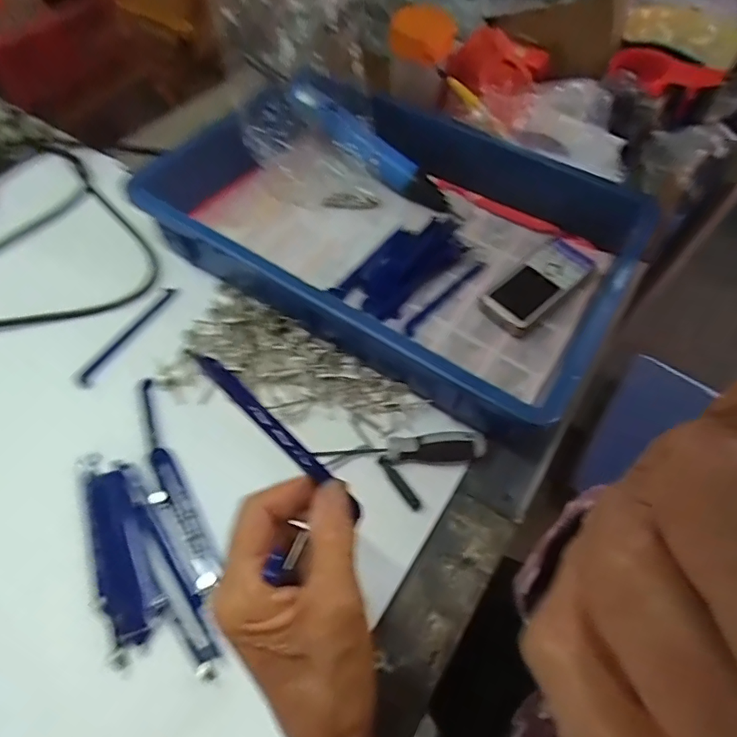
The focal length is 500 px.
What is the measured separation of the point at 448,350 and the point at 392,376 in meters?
0.060

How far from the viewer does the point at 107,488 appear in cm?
36.8

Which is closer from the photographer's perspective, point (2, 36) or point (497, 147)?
point (497, 147)

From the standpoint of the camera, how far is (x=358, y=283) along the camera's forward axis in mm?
487

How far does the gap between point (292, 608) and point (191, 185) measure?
479 millimetres

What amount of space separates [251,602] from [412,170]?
489 millimetres

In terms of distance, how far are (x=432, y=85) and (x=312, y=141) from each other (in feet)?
0.532

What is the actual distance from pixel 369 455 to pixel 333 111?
15.08 inches

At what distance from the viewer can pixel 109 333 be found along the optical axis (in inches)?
17.91

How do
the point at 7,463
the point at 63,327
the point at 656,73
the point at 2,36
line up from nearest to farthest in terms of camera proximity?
the point at 7,463
the point at 63,327
the point at 656,73
the point at 2,36

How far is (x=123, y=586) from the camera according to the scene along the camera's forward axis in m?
0.335

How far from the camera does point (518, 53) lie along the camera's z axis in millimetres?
630

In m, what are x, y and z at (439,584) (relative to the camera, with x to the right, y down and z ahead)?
(0.051, 0.156, 0.360)

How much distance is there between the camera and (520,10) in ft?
2.145

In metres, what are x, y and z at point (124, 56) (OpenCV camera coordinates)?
(-0.451, -0.578, 0.919)

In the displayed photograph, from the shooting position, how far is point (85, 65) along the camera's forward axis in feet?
2.893

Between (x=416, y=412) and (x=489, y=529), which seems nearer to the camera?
(x=489, y=529)

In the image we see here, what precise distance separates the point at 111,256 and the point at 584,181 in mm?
480

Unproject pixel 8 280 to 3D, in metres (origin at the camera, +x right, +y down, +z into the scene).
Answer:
(-0.348, -0.085, 0.479)

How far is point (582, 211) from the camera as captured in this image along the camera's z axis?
54.5 centimetres

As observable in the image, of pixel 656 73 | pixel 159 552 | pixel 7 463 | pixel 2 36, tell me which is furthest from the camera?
pixel 2 36

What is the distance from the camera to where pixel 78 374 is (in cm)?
43.7

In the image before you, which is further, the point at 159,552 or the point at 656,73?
the point at 656,73
